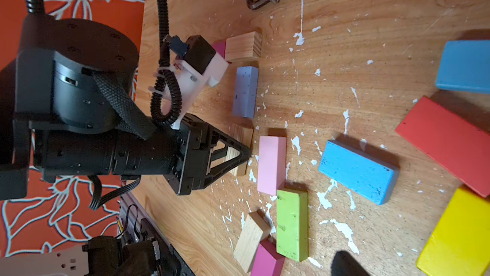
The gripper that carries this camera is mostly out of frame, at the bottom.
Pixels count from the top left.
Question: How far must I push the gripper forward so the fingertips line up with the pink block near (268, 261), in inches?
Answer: 4.6 in.

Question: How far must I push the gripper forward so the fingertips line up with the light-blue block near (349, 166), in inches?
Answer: 4.3 in.

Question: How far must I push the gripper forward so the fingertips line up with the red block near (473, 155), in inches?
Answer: 2.5 in.

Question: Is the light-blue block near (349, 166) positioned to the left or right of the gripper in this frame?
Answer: Looks like right.

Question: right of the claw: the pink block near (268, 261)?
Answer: yes

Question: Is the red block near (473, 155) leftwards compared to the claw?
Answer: no

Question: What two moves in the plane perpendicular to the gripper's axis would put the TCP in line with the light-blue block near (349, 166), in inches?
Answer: Go 3.5 in to the right and 1.3 in down.

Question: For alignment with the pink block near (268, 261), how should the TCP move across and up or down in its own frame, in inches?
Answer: Aligning the claw with the pink block near (268, 261) in the gripper frame takes 1.1 in to the right and 6.1 in down.

